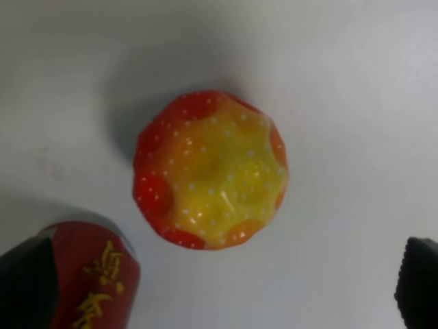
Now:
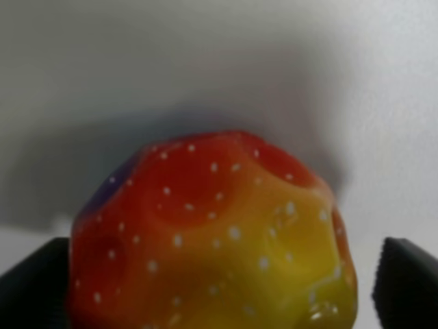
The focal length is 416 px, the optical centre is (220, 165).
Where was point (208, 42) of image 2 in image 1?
[210, 57]
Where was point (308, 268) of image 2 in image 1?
[248, 146]
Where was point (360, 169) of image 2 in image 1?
[304, 136]
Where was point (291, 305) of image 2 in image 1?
[238, 160]
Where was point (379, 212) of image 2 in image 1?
[321, 168]
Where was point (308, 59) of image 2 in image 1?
[265, 67]
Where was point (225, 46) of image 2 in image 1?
[219, 59]
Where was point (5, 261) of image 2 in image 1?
[87, 196]
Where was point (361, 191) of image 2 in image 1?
[307, 152]
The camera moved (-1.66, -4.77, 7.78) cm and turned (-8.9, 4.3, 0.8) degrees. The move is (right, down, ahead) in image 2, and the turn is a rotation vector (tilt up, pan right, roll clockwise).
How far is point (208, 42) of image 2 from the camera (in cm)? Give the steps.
In image 1: (210, 57)
Lens distortion: small
Without the rotation = (210, 57) rotated by (8.9, -4.3, -0.8) degrees = (175, -16)
Disparity in y = -16 - 42 = -58 px
Pixels from centre = -16 - 165 = -181 px
Depth = (focal length · move down - pixels from centre · move ahead) / disparity = (416 · (-4.77) - (-181) · 7.78) / (-58) = (-1984.32 - (-1408.18)) / (-58) = -576.14 / (-58) = 9.9 cm
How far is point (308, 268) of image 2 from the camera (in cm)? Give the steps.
In image 1: (248, 146)
Lens distortion: small
Without the rotation = (248, 146) rotated by (8.9, -4.3, -0.8) degrees = (216, 80)
Disparity in y = 80 - 268 = -188 px
Pixels from centre = 80 - 165 = -85 px
Depth = (focal length · move down - pixels from centre · move ahead) / disparity = (416 · (-4.77) - (-85) · 7.78) / (-188) = (-1984.32 - (-661.3)) / (-188) = -1323.02 / (-188) = 7.0 cm
